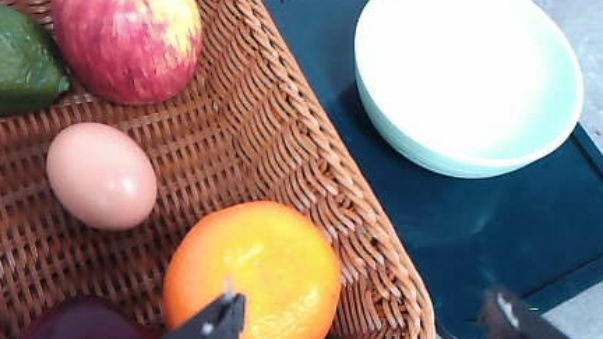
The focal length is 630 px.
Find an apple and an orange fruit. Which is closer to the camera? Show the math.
Apple: pixel (124, 10), depth: about 29.8 cm
Orange fruit: pixel (258, 247), depth: about 26.9 cm
Depths: 26.9 < 29.8
Answer: orange fruit
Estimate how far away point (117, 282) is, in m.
0.309
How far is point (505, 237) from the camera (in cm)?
38.2
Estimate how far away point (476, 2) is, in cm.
41.2
